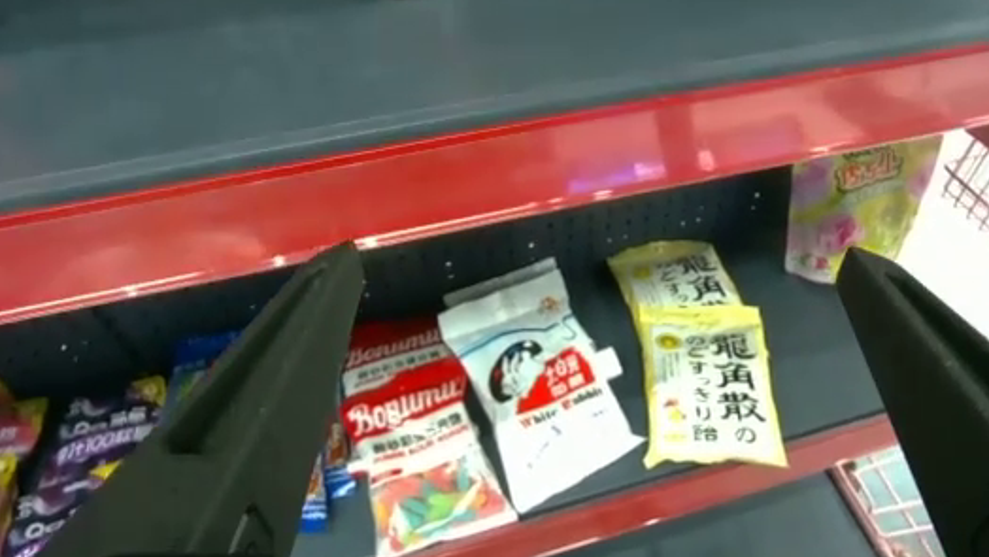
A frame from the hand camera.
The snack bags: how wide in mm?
122 mm or so.
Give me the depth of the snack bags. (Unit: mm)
It's 628 mm away.
